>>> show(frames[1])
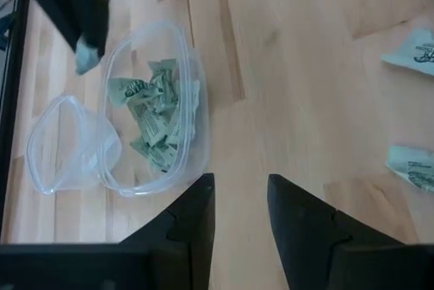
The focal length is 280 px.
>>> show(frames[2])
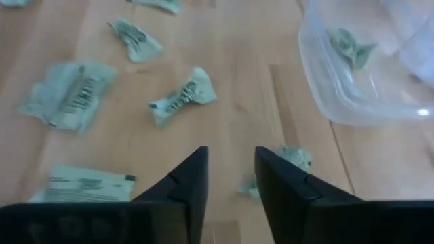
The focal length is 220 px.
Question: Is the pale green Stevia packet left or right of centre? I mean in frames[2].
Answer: left

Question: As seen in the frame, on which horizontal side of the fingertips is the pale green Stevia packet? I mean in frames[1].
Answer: right

